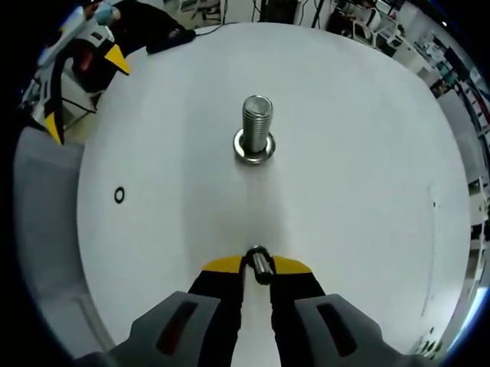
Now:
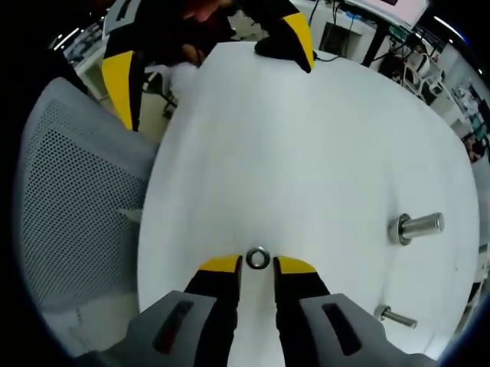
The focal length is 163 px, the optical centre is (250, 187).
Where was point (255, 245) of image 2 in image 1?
[119, 186]
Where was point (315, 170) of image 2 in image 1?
[157, 123]
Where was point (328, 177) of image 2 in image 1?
[166, 124]
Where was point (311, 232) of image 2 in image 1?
[149, 168]
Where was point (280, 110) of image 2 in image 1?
[145, 92]
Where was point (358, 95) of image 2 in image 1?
[228, 49]
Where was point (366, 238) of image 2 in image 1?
[204, 163]
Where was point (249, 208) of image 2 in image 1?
[117, 164]
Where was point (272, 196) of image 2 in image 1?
[128, 151]
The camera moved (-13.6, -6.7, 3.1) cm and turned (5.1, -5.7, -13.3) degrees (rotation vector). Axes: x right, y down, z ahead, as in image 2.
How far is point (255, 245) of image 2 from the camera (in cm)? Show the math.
Same point in image 1: (119, 186)
Lens distortion: too large to triangulate
Depth by eye ≈ 12.6 cm
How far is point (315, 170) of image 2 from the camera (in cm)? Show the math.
Same point in image 1: (157, 123)
Lens distortion: too large to triangulate
Depth by eye ≈ 14.5 cm
